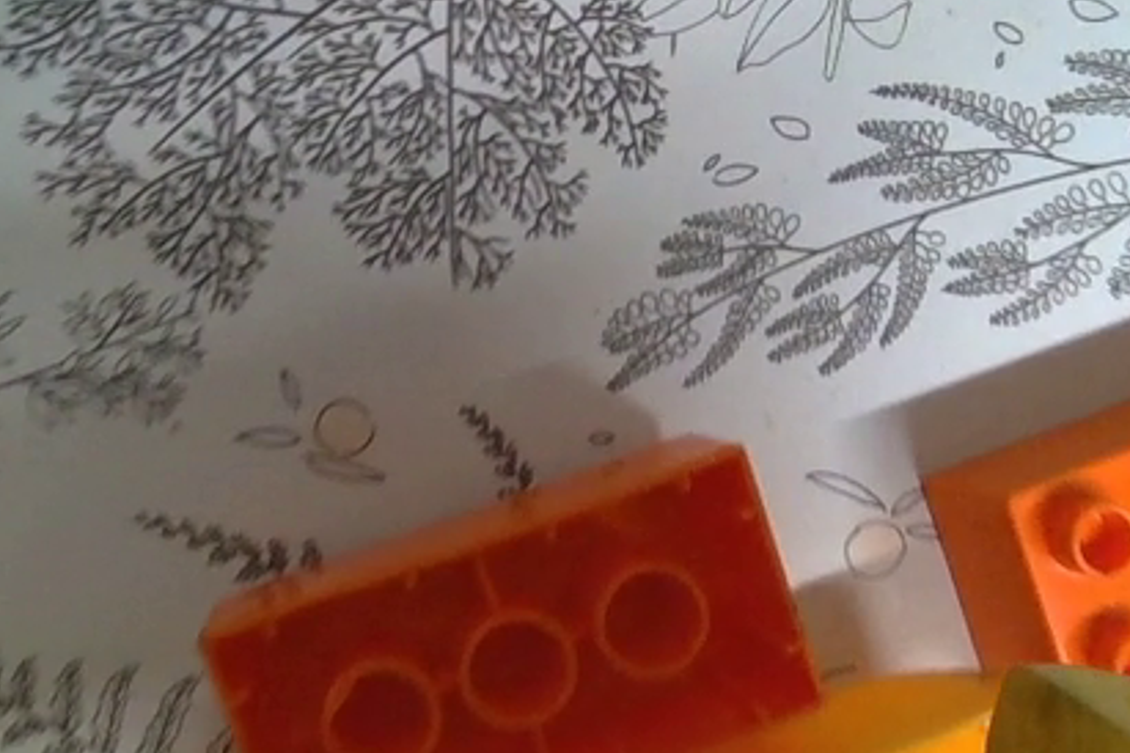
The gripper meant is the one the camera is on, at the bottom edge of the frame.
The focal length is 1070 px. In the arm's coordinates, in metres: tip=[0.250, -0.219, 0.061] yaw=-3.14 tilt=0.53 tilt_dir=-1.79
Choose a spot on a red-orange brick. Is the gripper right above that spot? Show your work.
Red-orange brick: pixel (512, 674)
Going straight down, the gripper lands at: (428, 657)
Offset right in the image ≈ 0.009 m
Offset up in the image ≈ -0.003 m
Image right, in the arm's axes = (cos(yaw), sin(yaw)) = (cos(-3.14), sin(-3.14)) = (-1.000, -0.002)
Image up, in the arm's axes = (-sin(yaw), cos(yaw)) = (0.002, -1.000)
Move = offset right × image right + offset up × image up = 0.009 × (-1.000, -0.002) + (-0.003) × (0.002, -1.000) = (-0.009, 0.003) m
Goal = tip + move = (0.250, -0.219) + (-0.009, 0.003) = (0.241, -0.216) m
Distance to move = √((-0.009)² + 0.003²) = 0.009 m
Lined up (within 0.02 m)? 0.009 < 0.02, so yes
